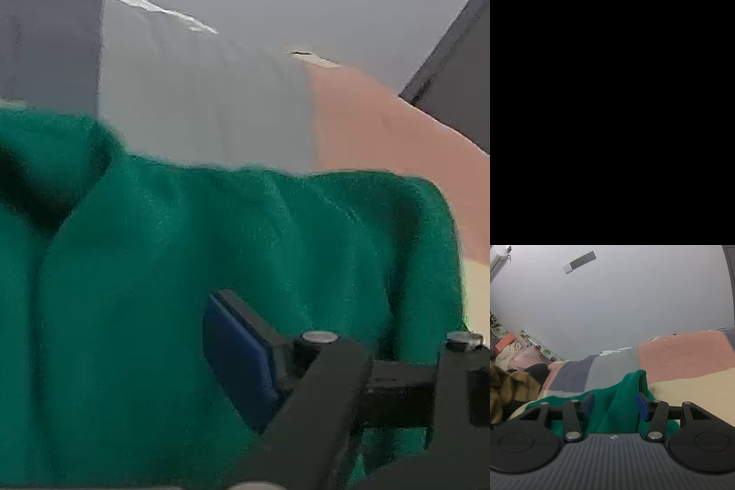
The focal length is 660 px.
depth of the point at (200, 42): 40.4 cm.
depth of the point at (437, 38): 158.5 cm.
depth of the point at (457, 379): 9.7 cm.
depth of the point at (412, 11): 149.7 cm.
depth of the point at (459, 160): 48.9 cm.
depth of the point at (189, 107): 36.6 cm.
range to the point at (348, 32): 151.3 cm.
